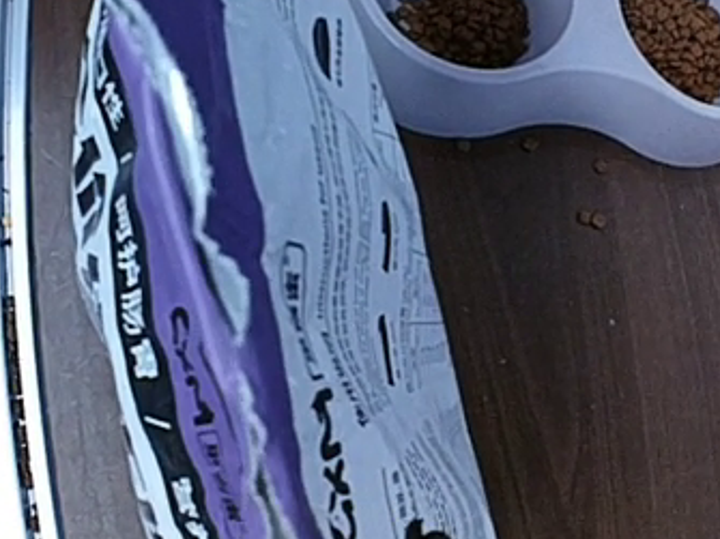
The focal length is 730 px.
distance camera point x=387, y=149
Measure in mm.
209
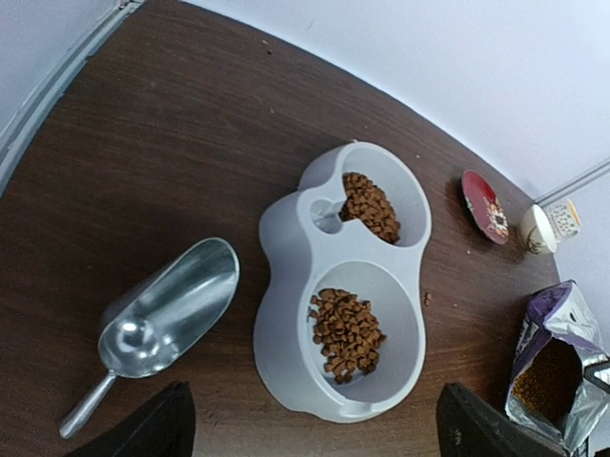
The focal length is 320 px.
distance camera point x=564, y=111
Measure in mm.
561
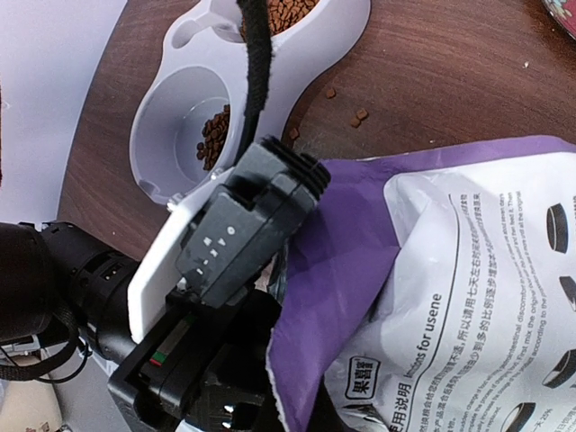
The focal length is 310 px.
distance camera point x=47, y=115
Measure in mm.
385
